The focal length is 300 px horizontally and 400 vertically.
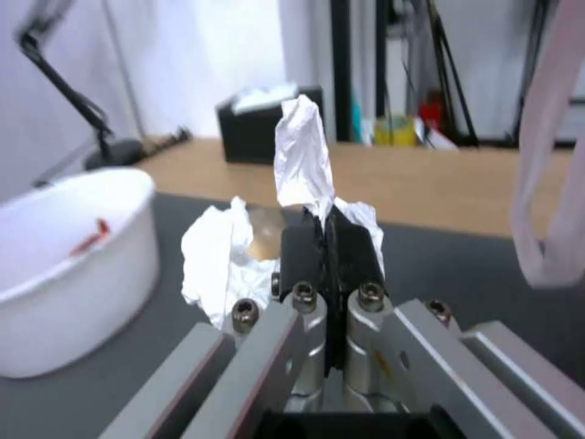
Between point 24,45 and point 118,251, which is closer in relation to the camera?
point 118,251

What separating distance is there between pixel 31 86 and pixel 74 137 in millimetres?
163

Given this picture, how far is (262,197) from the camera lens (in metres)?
0.529

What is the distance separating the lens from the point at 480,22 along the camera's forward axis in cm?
215.7

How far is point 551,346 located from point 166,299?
404mm

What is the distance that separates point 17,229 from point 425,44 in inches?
102.94

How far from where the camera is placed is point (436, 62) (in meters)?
2.356

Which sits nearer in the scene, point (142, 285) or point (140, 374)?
point (140, 374)

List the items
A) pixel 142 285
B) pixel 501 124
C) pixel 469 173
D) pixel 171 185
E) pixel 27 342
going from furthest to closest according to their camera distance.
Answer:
pixel 501 124 → pixel 171 185 → pixel 469 173 → pixel 142 285 → pixel 27 342

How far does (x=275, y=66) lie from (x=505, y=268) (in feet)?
1.783

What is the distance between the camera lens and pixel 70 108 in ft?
3.340

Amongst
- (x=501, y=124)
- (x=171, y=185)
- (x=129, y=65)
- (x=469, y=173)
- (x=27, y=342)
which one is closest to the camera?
(x=27, y=342)

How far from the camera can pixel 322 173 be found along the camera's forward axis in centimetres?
12.8

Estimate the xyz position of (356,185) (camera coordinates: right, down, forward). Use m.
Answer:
(0.105, -0.043, 0.506)

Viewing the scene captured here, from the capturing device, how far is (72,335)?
0.305 meters

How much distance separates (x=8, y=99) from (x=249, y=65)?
0.854m

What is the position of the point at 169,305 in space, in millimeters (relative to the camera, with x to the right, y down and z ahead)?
(-157, 81, 365)

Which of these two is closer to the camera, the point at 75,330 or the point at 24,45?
the point at 75,330

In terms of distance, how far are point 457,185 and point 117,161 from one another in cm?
75.6

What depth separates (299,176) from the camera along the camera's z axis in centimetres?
12.9

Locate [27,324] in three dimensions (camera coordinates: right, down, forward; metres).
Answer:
(-0.258, 0.076, 0.279)

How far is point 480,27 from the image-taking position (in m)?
2.166

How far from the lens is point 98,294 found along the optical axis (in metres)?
0.311
